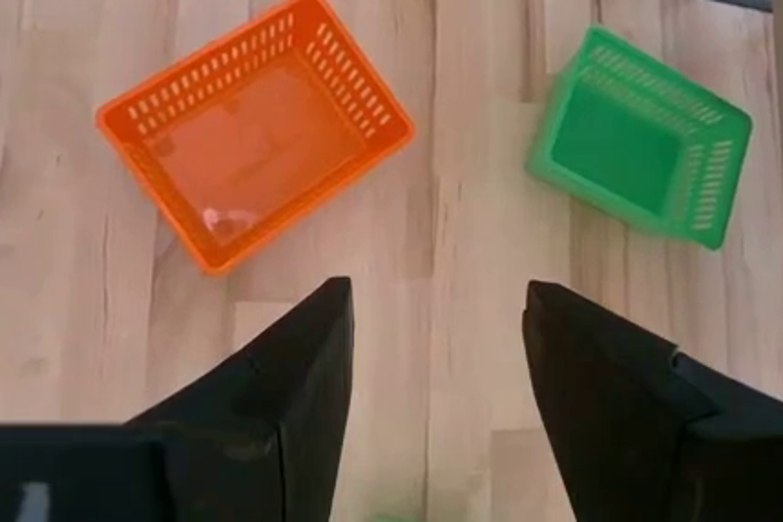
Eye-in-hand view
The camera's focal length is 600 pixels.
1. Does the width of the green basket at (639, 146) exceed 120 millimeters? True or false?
True
